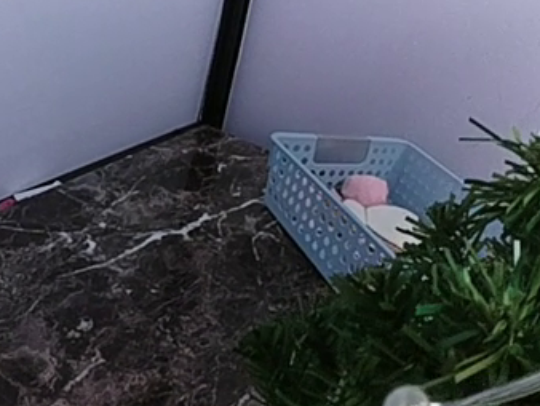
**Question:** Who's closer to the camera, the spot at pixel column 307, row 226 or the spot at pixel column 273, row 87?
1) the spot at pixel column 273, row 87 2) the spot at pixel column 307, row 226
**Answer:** 2)

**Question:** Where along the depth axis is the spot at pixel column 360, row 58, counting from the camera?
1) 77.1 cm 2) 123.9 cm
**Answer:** 1)

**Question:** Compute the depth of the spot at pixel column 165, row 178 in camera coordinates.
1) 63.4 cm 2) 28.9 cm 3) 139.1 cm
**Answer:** 1)

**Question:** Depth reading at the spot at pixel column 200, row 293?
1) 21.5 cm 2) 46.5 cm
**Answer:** 2)

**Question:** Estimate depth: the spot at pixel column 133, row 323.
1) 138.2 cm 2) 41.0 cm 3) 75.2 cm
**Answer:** 2)

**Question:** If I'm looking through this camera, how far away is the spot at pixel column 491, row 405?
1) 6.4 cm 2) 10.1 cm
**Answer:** 2)

